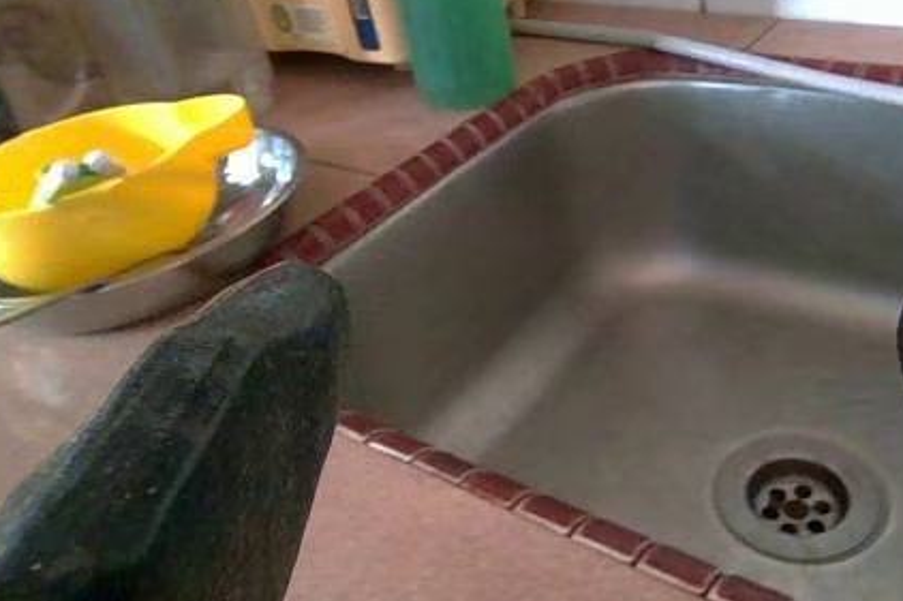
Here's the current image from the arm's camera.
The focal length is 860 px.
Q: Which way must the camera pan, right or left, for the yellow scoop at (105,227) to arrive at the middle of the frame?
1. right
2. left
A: 2
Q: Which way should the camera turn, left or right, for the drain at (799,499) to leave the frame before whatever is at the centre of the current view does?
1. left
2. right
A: 1
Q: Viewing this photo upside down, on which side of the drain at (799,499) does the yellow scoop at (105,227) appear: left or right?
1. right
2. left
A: 1
